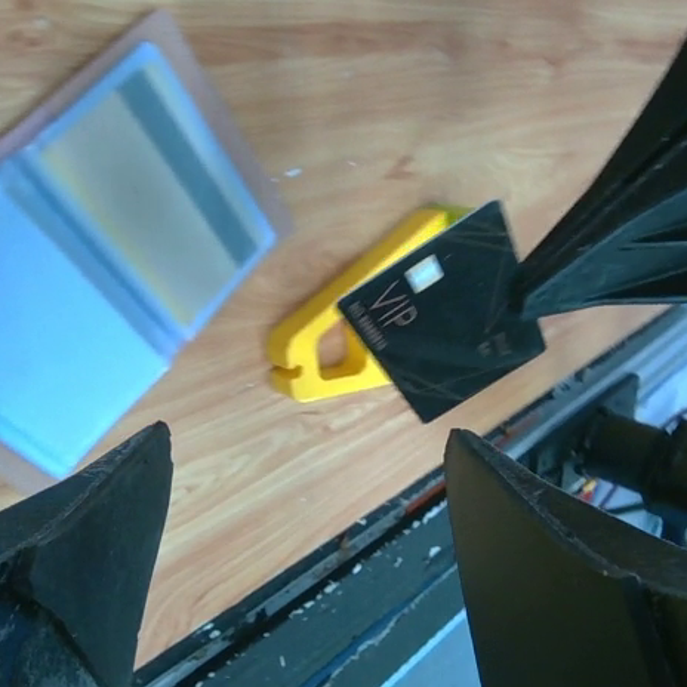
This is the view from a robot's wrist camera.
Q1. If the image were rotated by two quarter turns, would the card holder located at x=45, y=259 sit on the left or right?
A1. right

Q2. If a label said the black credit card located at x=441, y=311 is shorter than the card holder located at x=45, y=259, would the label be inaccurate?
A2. no

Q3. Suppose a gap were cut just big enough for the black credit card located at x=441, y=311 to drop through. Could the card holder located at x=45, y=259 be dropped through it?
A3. no

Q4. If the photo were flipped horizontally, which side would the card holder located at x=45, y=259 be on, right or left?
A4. right

